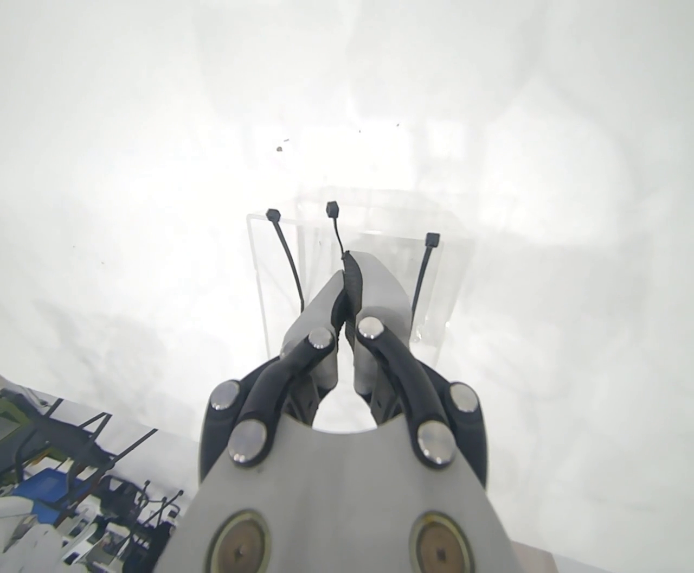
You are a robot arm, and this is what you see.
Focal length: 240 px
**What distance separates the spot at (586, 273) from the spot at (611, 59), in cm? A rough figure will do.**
9 centimetres or so.

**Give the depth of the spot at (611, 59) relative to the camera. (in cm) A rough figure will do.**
It's about 9 centimetres away.

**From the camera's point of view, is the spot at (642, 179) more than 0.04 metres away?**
yes

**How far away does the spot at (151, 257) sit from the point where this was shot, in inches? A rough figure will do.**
That's 7 inches.

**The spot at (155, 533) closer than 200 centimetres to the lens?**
no

